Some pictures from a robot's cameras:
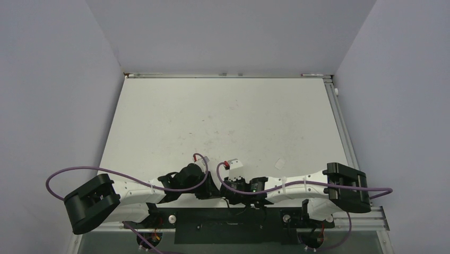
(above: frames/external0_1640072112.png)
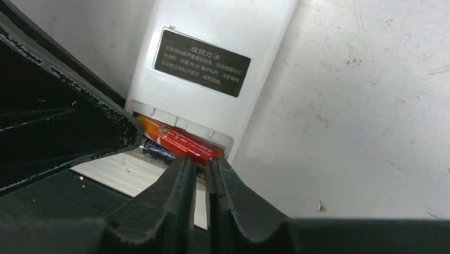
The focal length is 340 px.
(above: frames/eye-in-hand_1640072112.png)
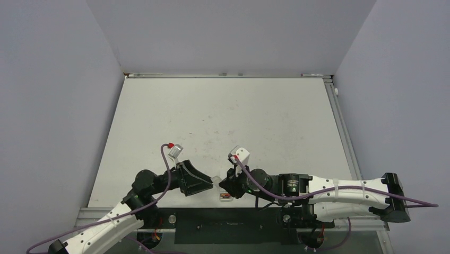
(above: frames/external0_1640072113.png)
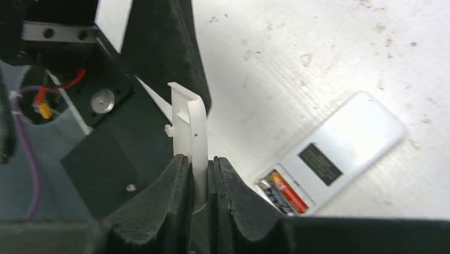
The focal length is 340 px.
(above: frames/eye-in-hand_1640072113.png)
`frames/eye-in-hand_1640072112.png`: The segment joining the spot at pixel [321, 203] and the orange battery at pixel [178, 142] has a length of 7.6cm.
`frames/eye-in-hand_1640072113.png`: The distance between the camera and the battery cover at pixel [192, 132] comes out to 13.4cm.
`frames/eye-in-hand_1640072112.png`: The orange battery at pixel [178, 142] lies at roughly 15.1cm from the camera.
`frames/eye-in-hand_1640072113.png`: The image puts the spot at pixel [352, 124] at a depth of 29.8cm.
